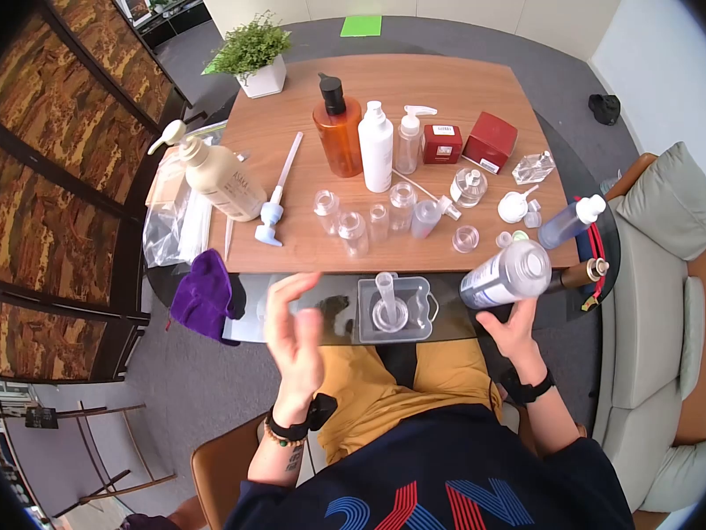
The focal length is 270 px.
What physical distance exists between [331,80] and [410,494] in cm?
50.0

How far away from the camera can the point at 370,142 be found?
0.327 metres

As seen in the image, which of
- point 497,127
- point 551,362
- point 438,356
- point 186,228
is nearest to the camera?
point 497,127

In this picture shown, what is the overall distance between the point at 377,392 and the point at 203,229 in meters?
0.464

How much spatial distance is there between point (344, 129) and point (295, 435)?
438 millimetres

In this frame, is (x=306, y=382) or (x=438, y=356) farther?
(x=438, y=356)

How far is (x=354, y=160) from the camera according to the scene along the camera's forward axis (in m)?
0.430

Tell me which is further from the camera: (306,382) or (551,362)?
(551,362)

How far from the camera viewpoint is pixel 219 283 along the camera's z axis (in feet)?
1.405

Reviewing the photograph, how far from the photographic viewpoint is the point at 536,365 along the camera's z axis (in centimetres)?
32.6

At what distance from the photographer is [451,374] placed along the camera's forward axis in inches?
22.47

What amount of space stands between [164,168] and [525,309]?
0.714 meters

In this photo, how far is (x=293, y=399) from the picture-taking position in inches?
11.37

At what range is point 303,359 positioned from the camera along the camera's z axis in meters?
0.265

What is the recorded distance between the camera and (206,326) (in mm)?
435

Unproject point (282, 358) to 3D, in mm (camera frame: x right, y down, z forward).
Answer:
(-77, 100, 272)

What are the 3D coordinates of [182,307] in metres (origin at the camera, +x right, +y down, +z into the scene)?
(-0.330, 0.082, 0.442)

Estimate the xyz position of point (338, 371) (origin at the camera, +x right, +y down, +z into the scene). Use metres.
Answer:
(-0.027, 0.198, 0.479)

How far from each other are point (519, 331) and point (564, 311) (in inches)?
36.60

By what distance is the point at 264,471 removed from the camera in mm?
304

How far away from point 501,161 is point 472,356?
0.451m

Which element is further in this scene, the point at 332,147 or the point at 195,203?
the point at 195,203

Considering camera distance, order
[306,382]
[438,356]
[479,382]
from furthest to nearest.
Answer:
1. [438,356]
2. [479,382]
3. [306,382]
